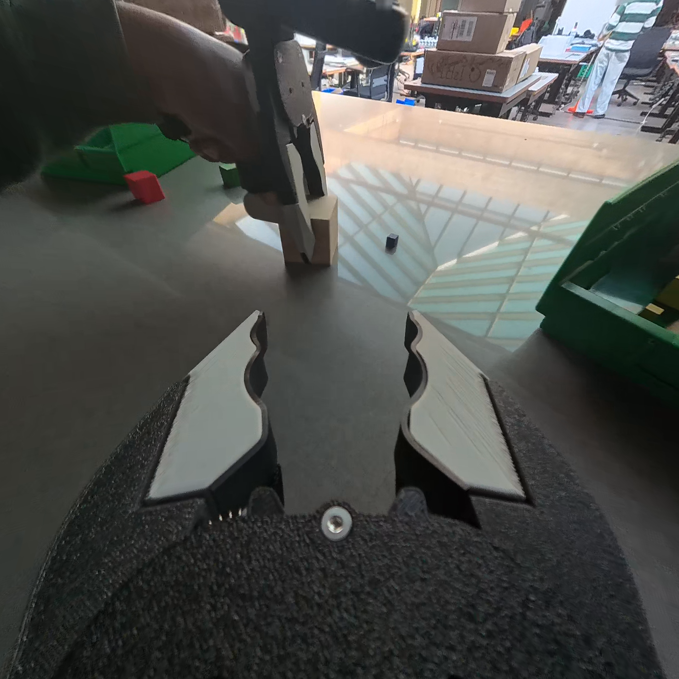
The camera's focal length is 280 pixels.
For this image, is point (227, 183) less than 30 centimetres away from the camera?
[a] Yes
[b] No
b
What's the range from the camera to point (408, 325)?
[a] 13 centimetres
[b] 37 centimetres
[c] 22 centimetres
a
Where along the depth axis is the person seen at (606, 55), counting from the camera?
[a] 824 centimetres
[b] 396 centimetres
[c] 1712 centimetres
b
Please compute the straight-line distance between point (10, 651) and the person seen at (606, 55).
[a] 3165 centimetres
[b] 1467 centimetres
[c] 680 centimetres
c
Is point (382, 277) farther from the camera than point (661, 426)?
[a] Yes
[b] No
a
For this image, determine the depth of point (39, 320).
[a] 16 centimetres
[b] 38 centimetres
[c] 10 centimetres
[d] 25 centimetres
d
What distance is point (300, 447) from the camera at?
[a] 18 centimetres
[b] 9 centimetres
a
